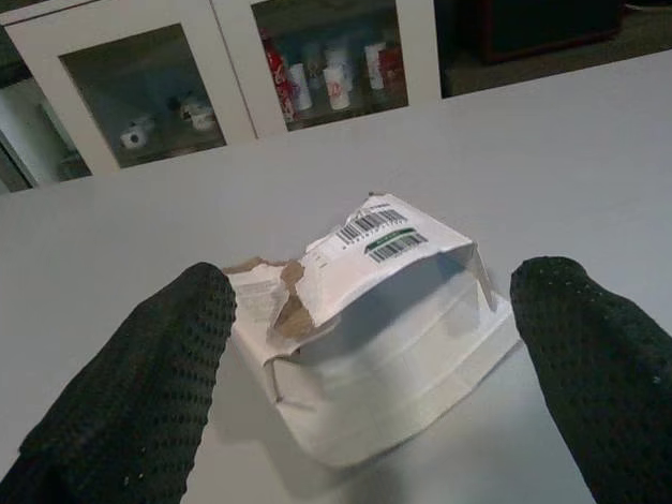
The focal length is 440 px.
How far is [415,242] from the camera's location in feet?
0.582

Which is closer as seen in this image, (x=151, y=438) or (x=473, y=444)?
(x=151, y=438)

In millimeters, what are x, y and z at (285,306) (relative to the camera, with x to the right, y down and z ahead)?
(-19, 21, 166)

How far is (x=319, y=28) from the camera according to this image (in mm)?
780

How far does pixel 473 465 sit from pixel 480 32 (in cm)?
83.3

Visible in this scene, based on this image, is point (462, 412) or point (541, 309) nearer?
point (541, 309)

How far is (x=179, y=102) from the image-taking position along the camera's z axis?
836 millimetres

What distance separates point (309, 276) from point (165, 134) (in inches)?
31.97

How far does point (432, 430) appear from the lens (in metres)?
0.148

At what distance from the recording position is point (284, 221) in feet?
0.894

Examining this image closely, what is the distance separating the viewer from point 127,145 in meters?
0.856

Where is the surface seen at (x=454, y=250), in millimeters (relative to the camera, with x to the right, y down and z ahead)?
(49, -1, 177)

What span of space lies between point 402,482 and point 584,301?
0.297ft

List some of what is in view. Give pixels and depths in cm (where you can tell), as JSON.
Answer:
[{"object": "white glass-doored cabinet", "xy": [222, 68]}, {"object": "torn white packet", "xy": [371, 315], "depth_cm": 17.4}]

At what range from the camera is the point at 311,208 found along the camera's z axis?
10.92 inches

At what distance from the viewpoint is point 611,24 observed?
773 mm

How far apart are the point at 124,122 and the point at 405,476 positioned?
88.9 cm

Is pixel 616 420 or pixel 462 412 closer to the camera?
pixel 616 420
